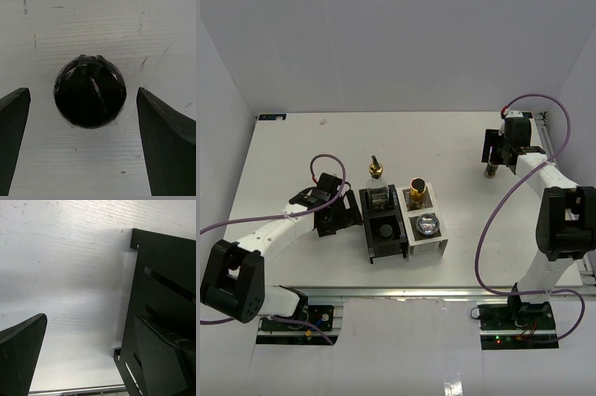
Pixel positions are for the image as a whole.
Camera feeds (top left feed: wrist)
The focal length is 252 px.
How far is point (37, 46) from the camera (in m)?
0.24
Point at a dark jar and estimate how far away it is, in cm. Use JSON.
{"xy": [89, 91], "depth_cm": 13.7}
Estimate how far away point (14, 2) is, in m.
0.24
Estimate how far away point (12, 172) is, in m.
0.12
